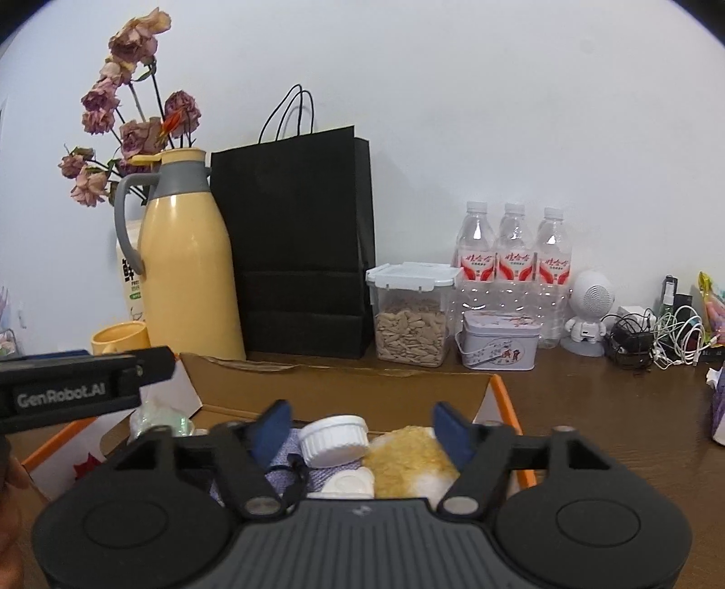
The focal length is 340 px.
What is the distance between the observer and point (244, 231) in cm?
47.9

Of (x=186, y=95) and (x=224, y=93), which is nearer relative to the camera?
(x=186, y=95)

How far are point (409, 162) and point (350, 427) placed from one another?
45.4cm

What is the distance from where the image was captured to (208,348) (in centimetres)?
40.7

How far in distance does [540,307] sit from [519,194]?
7.27 inches

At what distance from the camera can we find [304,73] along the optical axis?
464 mm

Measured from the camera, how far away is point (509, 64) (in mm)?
390

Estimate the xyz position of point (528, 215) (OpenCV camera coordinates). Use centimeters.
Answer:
(26.6, -18.0, 47.6)

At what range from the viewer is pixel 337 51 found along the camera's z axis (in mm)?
438

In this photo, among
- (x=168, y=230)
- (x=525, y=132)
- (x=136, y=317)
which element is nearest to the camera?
(x=168, y=230)

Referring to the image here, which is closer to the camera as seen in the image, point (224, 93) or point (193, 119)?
point (193, 119)

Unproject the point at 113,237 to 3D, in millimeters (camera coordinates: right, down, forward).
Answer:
(-635, -228, 662)

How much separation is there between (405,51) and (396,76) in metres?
0.055

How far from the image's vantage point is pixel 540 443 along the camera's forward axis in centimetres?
8.1

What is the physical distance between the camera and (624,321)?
43.4cm

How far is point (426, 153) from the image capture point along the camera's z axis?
0.480 m

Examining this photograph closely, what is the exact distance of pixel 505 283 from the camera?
475 mm

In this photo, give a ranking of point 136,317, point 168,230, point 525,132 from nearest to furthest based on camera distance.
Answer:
1. point 168,230
2. point 525,132
3. point 136,317

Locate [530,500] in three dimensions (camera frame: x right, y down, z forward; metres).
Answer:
(0.033, 0.034, 0.053)

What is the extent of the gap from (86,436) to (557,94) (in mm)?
754

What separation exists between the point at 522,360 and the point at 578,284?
17.0 cm

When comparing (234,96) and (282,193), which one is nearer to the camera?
(282,193)

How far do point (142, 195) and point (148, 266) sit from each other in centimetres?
24.3
